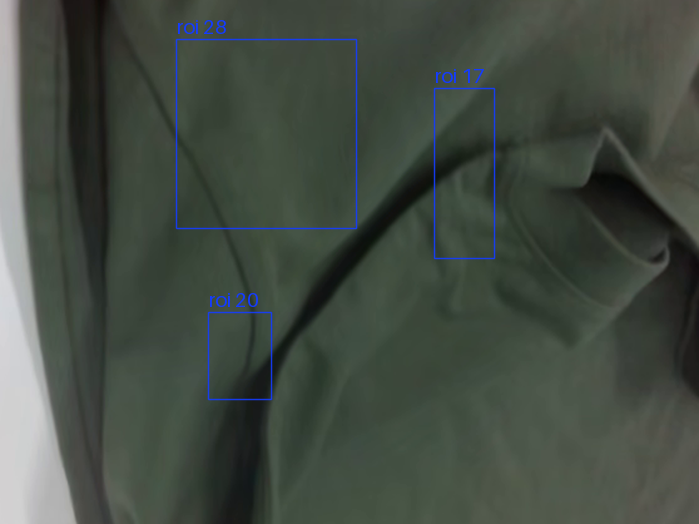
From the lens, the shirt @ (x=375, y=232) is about 24.7 centimeters away.
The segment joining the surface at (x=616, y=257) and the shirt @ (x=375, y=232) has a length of 9.0 centimeters.
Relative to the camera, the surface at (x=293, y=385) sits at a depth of 25.5 centimeters.
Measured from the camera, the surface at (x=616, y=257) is 27.1 centimeters away.
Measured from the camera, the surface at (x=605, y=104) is 27.0 centimeters away.
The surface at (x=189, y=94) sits 20.2 centimeters from the camera.
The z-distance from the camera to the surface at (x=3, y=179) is 19.1 centimeters.
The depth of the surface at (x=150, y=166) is 20.5 centimeters.
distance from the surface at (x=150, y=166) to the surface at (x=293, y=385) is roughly 9.1 centimeters
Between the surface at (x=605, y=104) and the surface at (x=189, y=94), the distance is 15.0 centimeters.
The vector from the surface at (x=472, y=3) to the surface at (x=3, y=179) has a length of 14.2 centimeters.
